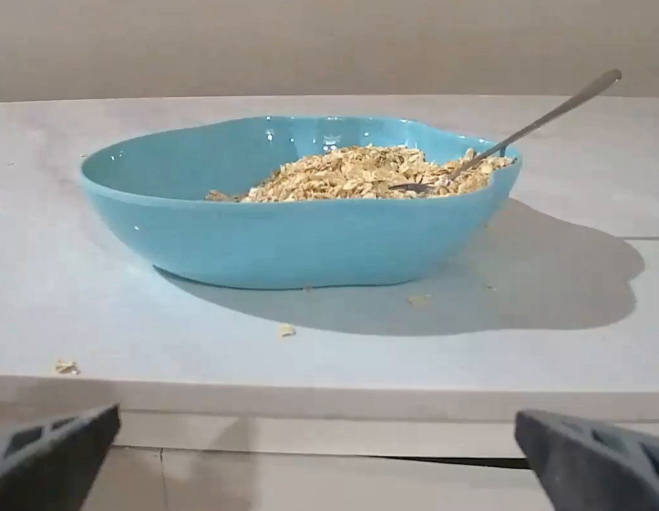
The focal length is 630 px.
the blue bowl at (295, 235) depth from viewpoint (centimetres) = 25.8
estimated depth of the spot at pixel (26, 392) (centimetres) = 22.4
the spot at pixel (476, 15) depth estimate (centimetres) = 108.9
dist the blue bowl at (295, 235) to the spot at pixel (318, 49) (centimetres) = 93.2
